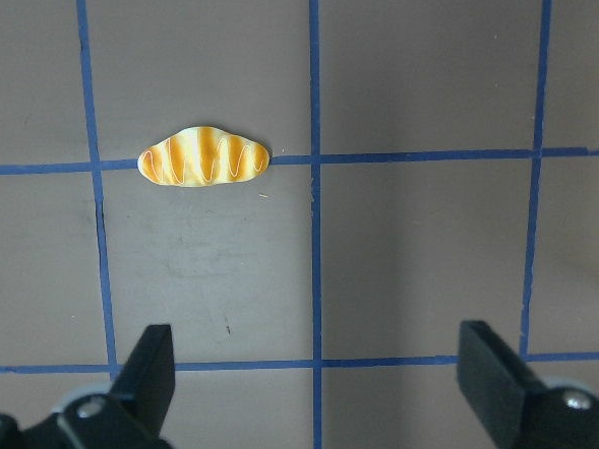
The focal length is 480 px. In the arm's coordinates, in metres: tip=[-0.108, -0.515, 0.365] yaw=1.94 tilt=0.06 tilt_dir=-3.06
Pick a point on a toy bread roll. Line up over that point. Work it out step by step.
Toy bread roll: pixel (203, 157)
Spot straight below the gripper: (294, 201)
Gap right in the image: about -0.093 m
Gap up in the image: about 0.050 m
Image right, in the arm's axes = (cos(yaw), sin(yaw)) = (cos(1.94), sin(1.94)) = (-0.361, 0.933)
Image up, in the arm's axes = (-sin(yaw), cos(yaw)) = (-0.933, -0.361)
Move = gap right * image right + gap up * image up = -0.093 * (-0.361, 0.933) + 0.050 * (-0.933, -0.361) = (-0.013, -0.105) m
Goal = tip + move = (-0.108, -0.515) + (-0.013, -0.105) = (-0.121, -0.620) m
Distance to move = sqrt((-0.013)^2 + (-0.105)^2) = 0.106 m
Already lined up (within 0.02 m)? 0.106 >= 0.02, so no
